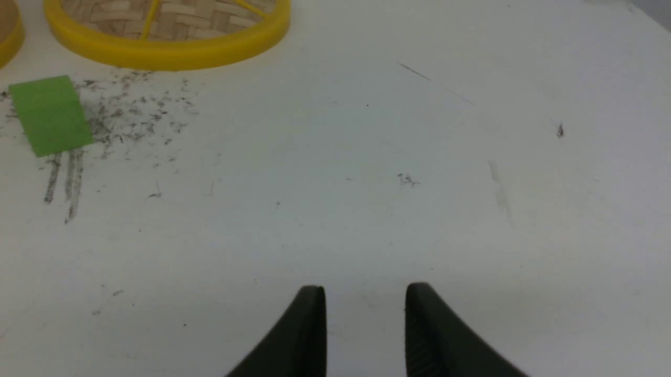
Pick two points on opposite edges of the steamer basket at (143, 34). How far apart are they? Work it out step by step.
Physical span: about 18.8 cm
Opposite edges: (55, 35), (283, 35)
Span in the image = 283 - 55 = 228 px
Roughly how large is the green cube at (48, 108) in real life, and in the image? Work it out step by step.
Physical span: about 4.6 cm
Opposite edges: (38, 80), (63, 151)
Span in the image = sqrt((63 - 38)^2 + (151 - 80)^2) = 75 px
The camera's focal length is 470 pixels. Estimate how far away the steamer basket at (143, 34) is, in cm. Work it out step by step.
Depth = focal length * physical span / span in the image = 470 * 18.8 / 228 = 38.8 cm
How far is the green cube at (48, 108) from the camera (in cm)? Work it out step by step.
Depth = focal length * physical span / span in the image = 470 * 4.6 / 75 = 28.8 cm
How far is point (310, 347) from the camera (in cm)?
8.8
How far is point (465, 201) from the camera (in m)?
0.306
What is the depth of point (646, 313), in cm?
25.6
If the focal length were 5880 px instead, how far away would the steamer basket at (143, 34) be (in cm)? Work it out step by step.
Depth = focal length * physical span / span in the image = 5880 * 18.8 / 228 = 484.8 cm
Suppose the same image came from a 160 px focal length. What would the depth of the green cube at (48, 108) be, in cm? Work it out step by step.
Depth = focal length * physical span / span in the image = 160 * 4.6 / 75 = 9.8 cm
